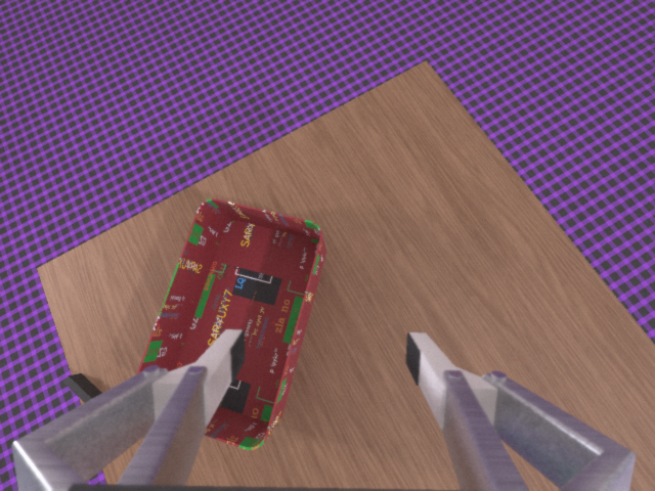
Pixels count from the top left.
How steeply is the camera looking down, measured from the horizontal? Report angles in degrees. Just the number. 76
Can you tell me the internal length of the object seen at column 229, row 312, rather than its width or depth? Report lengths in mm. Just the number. 279
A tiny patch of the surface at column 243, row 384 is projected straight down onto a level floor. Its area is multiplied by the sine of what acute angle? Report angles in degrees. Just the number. 90
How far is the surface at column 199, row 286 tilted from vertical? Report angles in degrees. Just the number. 1
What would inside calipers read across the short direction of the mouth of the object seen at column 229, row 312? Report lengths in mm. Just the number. 174
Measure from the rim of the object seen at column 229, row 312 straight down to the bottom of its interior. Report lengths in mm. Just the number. 92
